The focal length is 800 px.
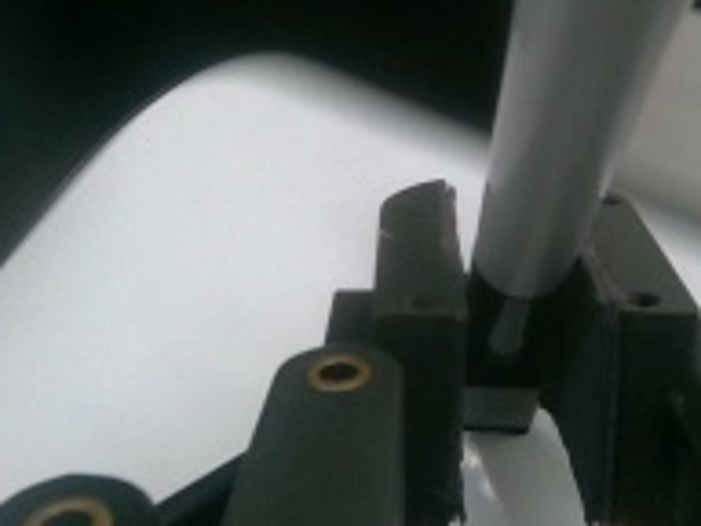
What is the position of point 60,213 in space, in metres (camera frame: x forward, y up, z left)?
(0.181, 0.011, 0.063)

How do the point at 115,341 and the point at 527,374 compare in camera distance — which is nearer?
the point at 527,374

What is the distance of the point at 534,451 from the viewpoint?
0.101 metres

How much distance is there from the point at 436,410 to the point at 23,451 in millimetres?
102

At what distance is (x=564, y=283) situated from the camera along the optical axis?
0.087m

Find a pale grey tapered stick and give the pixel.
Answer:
(607, 5)

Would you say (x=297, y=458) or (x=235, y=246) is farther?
(x=235, y=246)

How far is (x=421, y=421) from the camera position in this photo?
3.13 inches

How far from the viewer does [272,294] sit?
0.146 meters

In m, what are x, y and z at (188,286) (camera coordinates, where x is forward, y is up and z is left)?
(0.155, -0.004, 0.030)

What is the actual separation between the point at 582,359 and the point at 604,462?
1.0cm

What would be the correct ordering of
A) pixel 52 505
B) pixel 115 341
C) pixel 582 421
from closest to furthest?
pixel 52 505, pixel 582 421, pixel 115 341

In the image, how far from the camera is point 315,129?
0.530 ft

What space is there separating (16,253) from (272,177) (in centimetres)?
6.2

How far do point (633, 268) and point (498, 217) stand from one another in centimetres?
1.6

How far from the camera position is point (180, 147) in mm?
175

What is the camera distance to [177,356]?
148mm

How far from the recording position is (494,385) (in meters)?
0.097
